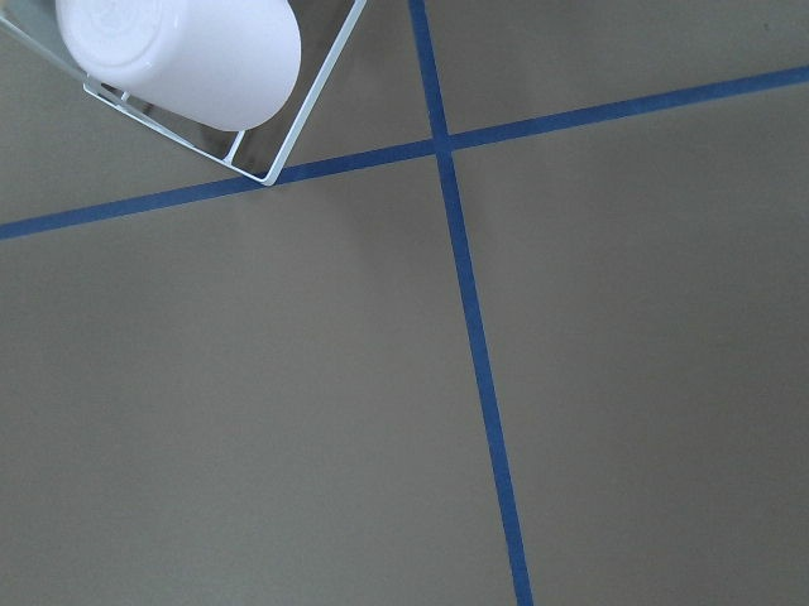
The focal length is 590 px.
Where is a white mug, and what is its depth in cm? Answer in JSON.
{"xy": [218, 62], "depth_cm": 23.7}
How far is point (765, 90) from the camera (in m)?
0.355
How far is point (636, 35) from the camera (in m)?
0.360
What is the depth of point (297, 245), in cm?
37.5
